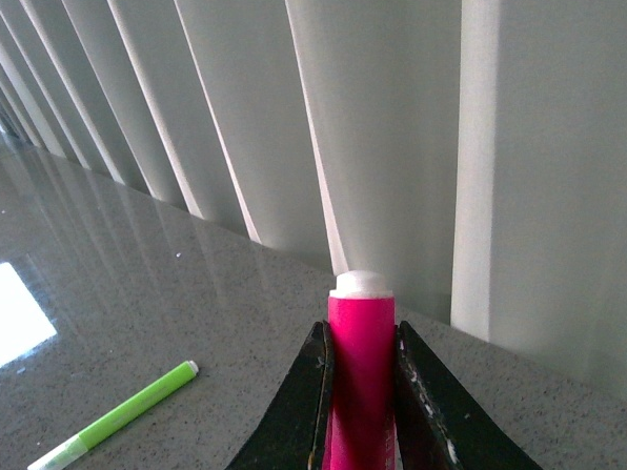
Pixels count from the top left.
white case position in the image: no white case visible
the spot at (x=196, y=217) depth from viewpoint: 0.638 meters
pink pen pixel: (x=359, y=384)
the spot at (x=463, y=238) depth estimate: 0.297 meters
